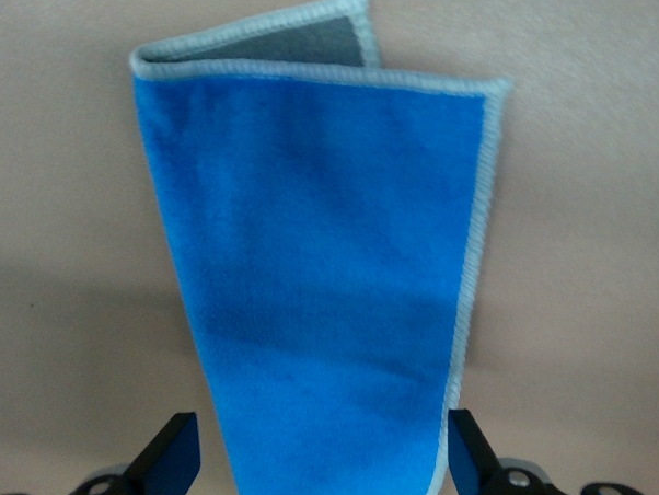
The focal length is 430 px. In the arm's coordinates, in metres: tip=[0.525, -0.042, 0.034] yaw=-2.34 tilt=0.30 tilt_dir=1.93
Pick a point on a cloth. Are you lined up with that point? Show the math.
Cloth: pixel (324, 283)
Spot straight below the gripper: (338, 364)
Gap right in the image ≈ -0.004 m
Gap up in the image ≈ 0.040 m
Image right, in the arm's axes = (cos(yaw), sin(yaw)) = (cos(-2.34), sin(-2.34)) = (-0.696, -0.718)
Image up, in the arm's axes = (-sin(yaw), cos(yaw)) = (0.718, -0.696)
Move = gap right × image right + gap up × image up = -0.004 × (-0.696, -0.718) + 0.040 × (0.718, -0.696) = (0.032, -0.025) m
Target = tip + move = (0.525, -0.042) + (0.032, -0.025) = (0.557, -0.067) m
Length of the move = √(0.032² + (-0.025)²) = 0.041 m
Lined up (within 0.02 m)? 0.041 ≥ 0.02, so no
